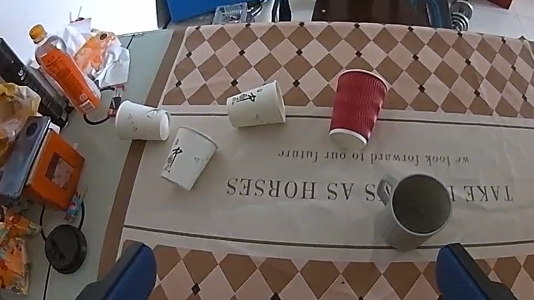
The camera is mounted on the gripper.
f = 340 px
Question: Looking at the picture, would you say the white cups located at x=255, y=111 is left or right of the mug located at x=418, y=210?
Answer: Left

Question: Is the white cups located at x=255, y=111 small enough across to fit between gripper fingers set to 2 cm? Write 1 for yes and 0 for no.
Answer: 0

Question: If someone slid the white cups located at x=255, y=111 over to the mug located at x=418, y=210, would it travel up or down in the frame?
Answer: Down

